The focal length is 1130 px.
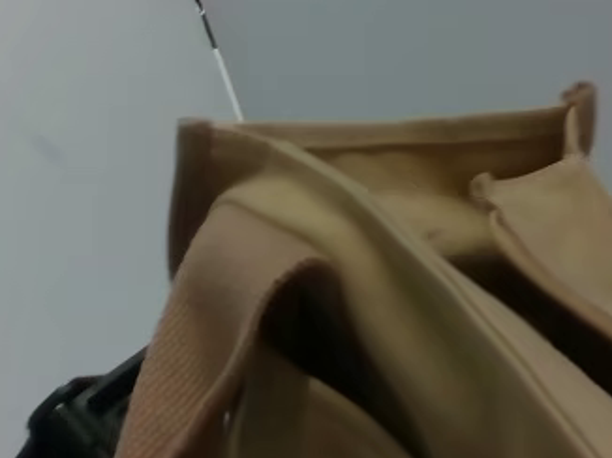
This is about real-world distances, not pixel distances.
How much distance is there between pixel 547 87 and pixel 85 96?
14.60 inches

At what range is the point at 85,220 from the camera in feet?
2.74

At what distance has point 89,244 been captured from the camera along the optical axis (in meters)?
0.83

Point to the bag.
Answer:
(459, 396)

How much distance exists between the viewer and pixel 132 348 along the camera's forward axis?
82.8 centimetres

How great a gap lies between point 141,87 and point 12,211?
0.15 m

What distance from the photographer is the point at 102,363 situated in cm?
81.2

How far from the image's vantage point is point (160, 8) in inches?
36.35

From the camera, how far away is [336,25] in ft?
2.64

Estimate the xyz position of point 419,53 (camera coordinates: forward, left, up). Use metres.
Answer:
(0.740, -0.074, 0.115)

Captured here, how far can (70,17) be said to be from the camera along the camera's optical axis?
87.3 cm

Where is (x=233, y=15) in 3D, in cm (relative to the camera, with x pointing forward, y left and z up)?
(91.1, 5.8, 17.1)

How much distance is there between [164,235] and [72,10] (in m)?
0.19

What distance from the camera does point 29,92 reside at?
837mm
